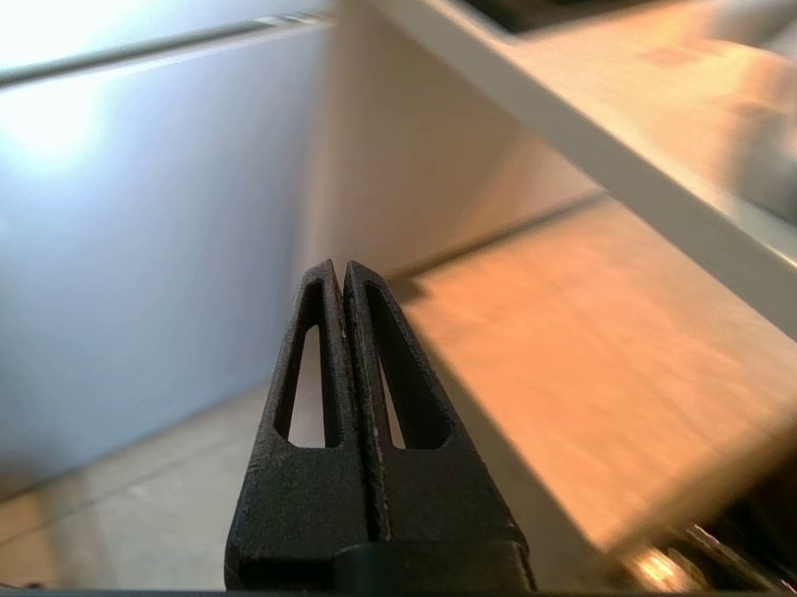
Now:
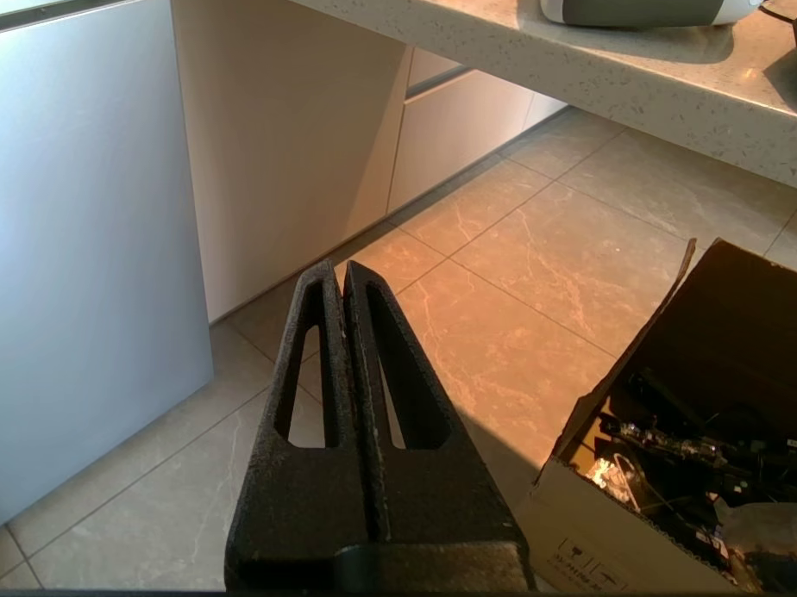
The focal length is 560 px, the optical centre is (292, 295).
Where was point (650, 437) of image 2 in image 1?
[727, 552]
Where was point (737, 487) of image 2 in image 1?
out of view
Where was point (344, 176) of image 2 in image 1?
[466, 192]
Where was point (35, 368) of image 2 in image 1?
[124, 349]
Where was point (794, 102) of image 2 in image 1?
out of view
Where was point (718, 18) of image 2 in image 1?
out of view
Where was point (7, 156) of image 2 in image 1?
[133, 169]
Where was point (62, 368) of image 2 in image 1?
[148, 351]
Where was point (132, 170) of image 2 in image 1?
[252, 186]
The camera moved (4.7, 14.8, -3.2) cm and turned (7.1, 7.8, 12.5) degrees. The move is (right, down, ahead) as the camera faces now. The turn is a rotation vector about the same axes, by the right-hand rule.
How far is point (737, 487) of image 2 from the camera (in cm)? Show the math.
Match in image 1: out of view, so can't triangulate
Depth ≈ 99.4 cm
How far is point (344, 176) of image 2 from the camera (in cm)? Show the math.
Match in image 1: (466, 192)
Lens distortion: small
With the camera's turn undone = (466, 192) rotated by (-7.1, -7.8, -12.5) degrees = (366, 239)
Parallax in y = 239 − 176 = 63 px
Pixels from centre = 239 − 295 = -56 px
Depth = (focal length × move down − pixels from centre × move ahead) / parallax = (560 × 14.8 − (-56) × (-3.2)) / 63 = (8288 − 179.2) / 63 = 8108.8 / 63 = 128.7 cm
